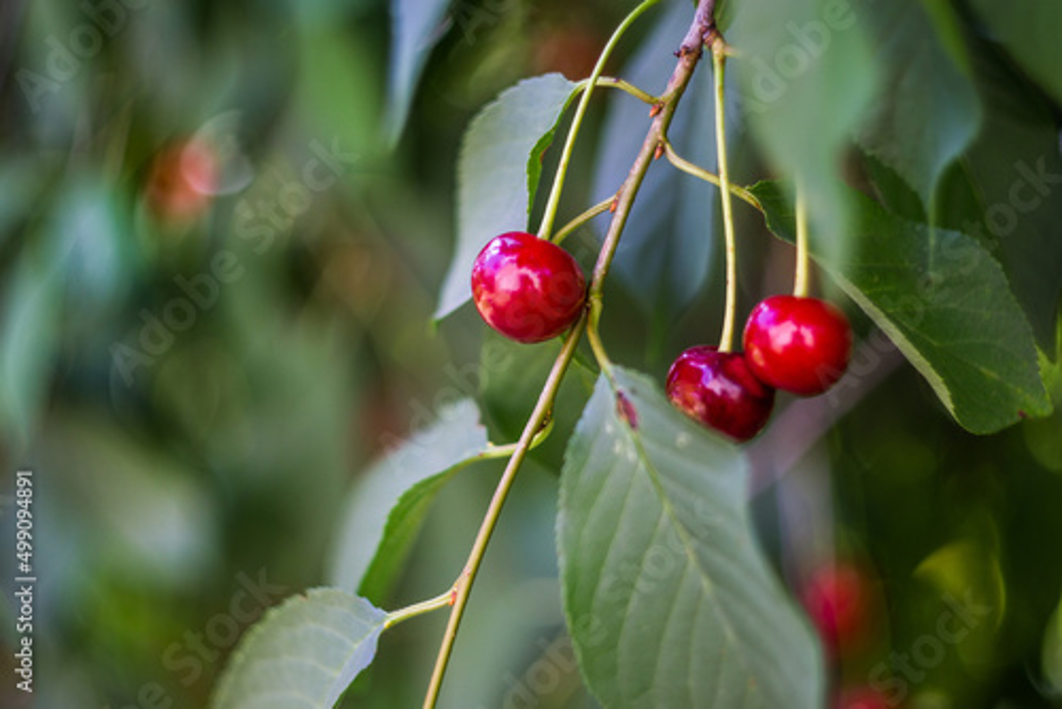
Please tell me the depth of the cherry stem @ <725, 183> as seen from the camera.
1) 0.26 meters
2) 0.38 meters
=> 1
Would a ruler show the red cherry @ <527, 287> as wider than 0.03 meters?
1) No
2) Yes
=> 1
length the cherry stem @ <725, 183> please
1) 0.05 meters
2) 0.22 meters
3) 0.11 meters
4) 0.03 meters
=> 1
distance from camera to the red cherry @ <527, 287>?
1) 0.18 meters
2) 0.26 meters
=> 2
